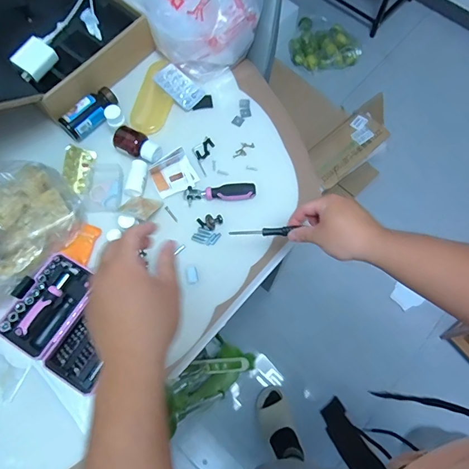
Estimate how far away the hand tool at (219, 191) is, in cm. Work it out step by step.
Edge pixels: (184, 194), (256, 190)
True span parallel to the image plane ≈ 12.5 cm
Span in pixels = √((256 - 184)² + (194 - 190)²) = 72 px
Focal length ≈ 390 px
Distance = focal length · true span / span in pixels = 390 · 12.5 / 72 = 67.7 cm
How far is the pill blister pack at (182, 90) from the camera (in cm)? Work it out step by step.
Edge pixels: (161, 69), (197, 103)
True span parallel to the image plane ≈ 9.5 cm
Span in pixels = √((197 - 161)² + (103 - 69)²) = 50 px
Distance = focal length · true span / span in pixels = 390 · 9.5 / 50 = 74.1 cm
